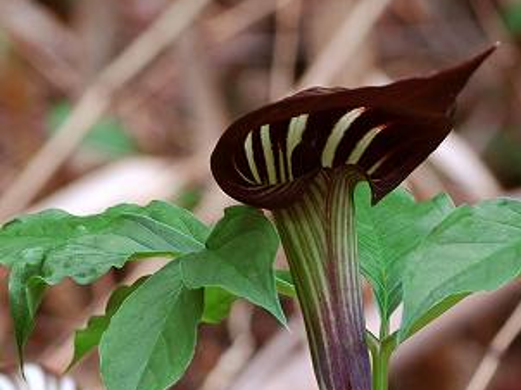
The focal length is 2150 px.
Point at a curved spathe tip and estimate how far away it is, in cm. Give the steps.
Pixel: (338, 135)
Opposite edges: (214, 173), (494, 49)
Apparent size = sqrt((494 - 214)**2 + (173 - 49)**2) = 306 px
Real size ~ 9.6 cm
Depth = focal length * real size / apparent size = 2150 * 9.6 / 306 = 67.5 cm
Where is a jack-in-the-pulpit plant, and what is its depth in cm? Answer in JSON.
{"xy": [330, 295], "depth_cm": 71.0}
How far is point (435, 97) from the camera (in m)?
0.656
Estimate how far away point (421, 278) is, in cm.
66.9
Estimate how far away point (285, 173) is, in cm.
68.6
